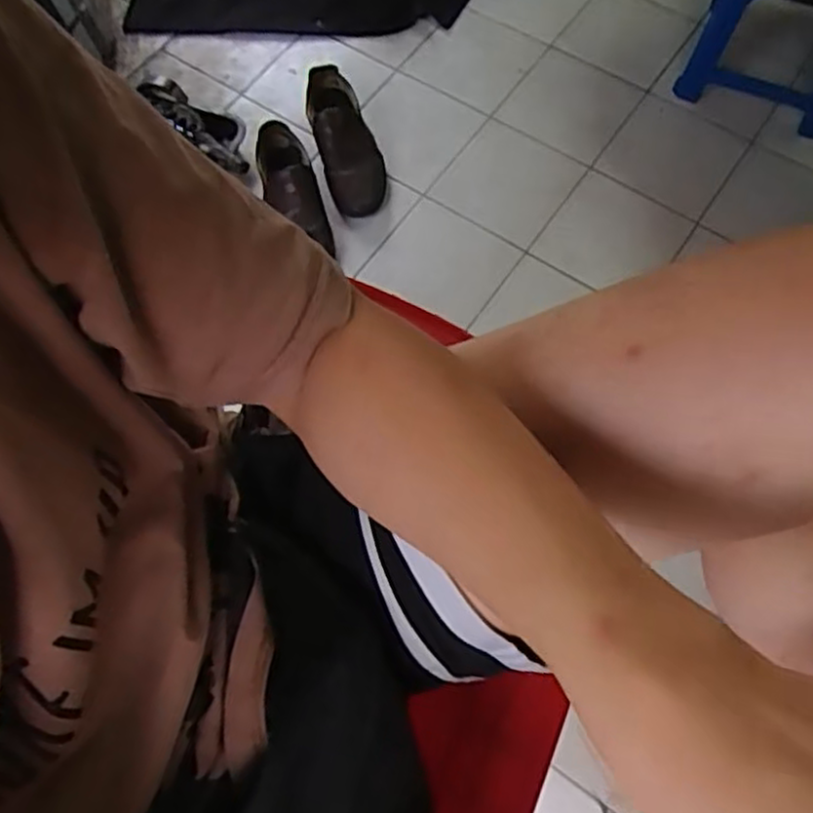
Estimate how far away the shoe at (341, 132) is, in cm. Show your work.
Opposite edges: (324, 64), (369, 216)
Physical span across the line of sight ≈ 26.0 cm
Span in the image = √((369 − 324)² + (216 − 64)²) = 159 px
Focal length ≈ 710 px
Distance from the camera = focal length × physical span ÷ span in the image = 710 × 26.0 ÷ 159 = 116.1 cm
